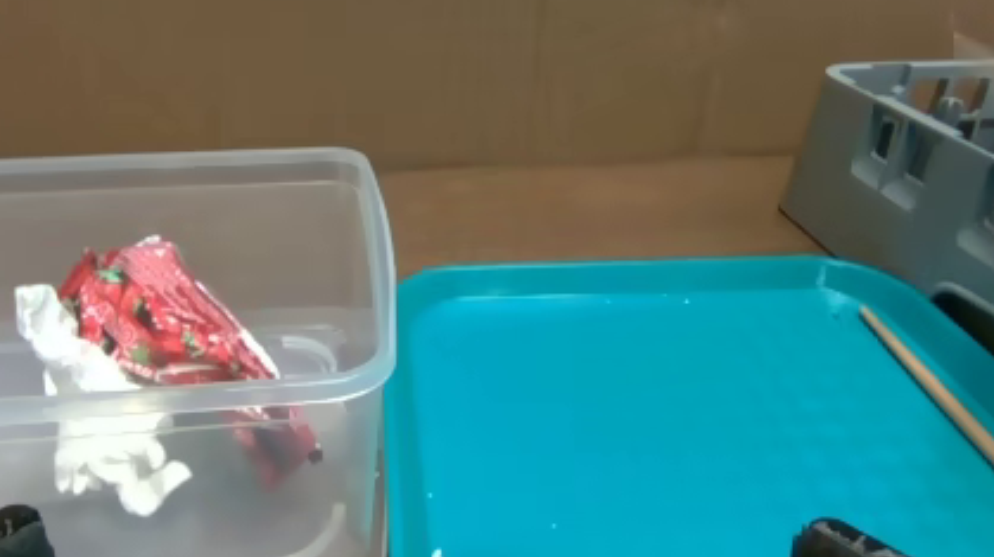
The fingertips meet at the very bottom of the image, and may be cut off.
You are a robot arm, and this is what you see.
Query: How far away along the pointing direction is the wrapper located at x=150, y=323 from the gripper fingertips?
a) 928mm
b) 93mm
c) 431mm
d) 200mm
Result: d)
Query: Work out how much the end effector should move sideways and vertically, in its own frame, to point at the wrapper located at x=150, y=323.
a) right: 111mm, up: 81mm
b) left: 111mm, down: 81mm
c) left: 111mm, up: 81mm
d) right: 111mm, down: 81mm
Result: b)
